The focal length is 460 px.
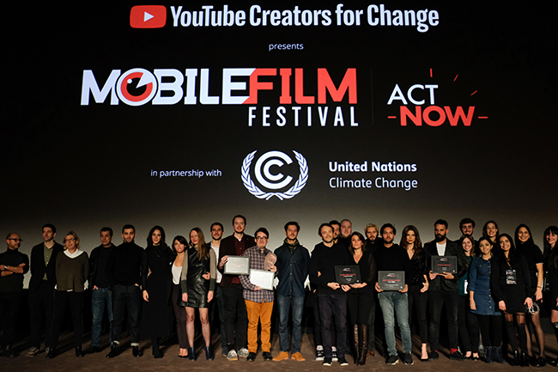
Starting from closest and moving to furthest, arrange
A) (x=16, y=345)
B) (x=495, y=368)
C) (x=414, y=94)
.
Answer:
(x=495, y=368)
(x=16, y=345)
(x=414, y=94)

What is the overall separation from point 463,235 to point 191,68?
4.38 metres

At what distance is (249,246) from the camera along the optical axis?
209 inches

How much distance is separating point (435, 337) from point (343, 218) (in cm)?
201

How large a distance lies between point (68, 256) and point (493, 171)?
5.60 m

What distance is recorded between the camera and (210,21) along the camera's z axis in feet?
22.4

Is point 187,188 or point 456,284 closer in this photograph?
point 456,284

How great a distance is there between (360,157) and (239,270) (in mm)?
2537

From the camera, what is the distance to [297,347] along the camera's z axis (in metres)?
4.98

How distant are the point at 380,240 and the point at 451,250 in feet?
2.70

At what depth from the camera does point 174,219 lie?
6.37 meters

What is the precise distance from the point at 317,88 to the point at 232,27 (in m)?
1.60

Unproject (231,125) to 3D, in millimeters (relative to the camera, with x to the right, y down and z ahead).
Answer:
(-685, -863, 6551)

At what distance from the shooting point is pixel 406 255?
16.0ft

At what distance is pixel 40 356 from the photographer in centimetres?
503

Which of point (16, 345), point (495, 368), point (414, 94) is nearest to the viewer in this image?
point (495, 368)

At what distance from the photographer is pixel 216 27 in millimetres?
6801

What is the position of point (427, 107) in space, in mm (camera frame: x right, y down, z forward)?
(2120, -1118, 6527)

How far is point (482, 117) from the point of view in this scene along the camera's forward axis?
6473 mm

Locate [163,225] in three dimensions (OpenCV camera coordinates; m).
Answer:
(-1.61, 0.55, 6.36)

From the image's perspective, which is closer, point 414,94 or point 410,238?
point 410,238

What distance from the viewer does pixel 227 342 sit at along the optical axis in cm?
502

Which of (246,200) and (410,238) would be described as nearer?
(410,238)
